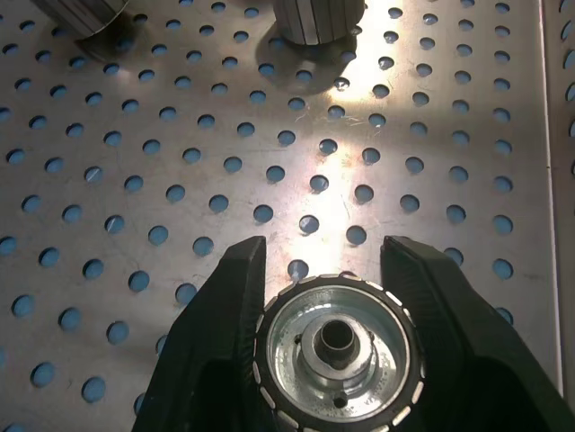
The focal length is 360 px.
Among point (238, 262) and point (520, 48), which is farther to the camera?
point (520, 48)

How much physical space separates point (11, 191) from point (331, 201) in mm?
138

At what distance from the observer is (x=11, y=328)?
12.6 cm

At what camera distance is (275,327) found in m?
0.08

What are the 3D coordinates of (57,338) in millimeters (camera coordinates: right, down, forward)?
(-83, 44, 125)

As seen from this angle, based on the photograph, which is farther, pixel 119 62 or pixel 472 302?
pixel 119 62

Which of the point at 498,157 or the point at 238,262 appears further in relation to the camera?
the point at 498,157

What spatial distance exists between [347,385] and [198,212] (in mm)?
95

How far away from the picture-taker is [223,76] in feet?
0.57

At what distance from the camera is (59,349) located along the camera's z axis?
124mm

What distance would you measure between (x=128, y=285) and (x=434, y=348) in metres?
0.11

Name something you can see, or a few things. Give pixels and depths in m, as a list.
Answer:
- short shiny grey metal cylinder [337, 363]: 0.074 m

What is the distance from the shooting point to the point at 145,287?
0.13m

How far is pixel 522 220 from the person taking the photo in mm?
137

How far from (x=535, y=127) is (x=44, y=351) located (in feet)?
0.72

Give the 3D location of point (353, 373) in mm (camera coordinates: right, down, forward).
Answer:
(13, 32, 71)

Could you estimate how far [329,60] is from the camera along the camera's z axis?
17.4 cm

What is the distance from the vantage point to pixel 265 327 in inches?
3.25
